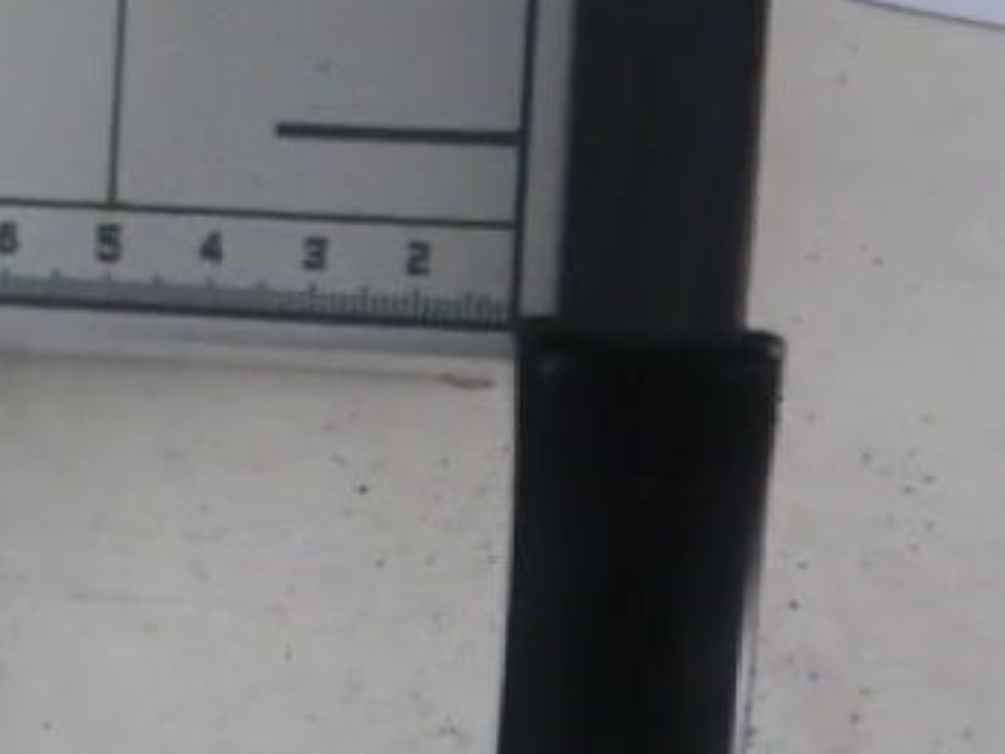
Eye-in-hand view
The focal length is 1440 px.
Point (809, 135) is 0.0 cm above the table.
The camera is 16.7 cm above the table.
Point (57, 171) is 3.8 cm above the table.
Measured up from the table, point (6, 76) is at 3.8 cm.
